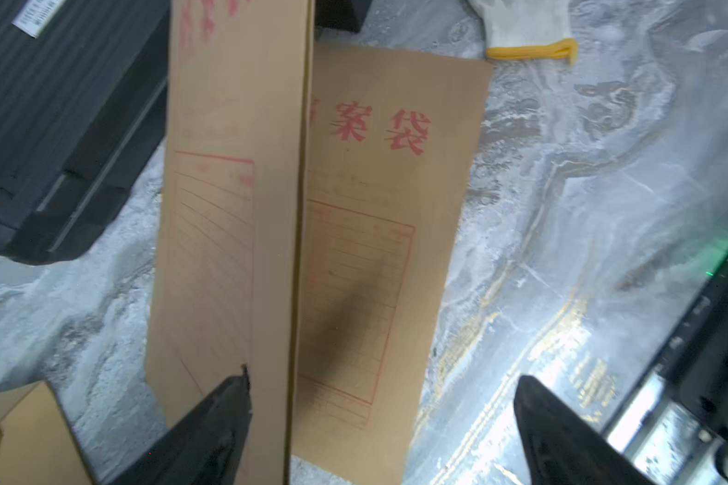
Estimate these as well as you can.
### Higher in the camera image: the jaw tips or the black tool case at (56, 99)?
The black tool case at (56, 99)

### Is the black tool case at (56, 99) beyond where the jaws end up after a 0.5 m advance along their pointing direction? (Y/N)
N

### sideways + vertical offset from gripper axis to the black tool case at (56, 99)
Left by 0.27 m / up by 0.06 m

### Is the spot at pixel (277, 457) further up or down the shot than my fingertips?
Down

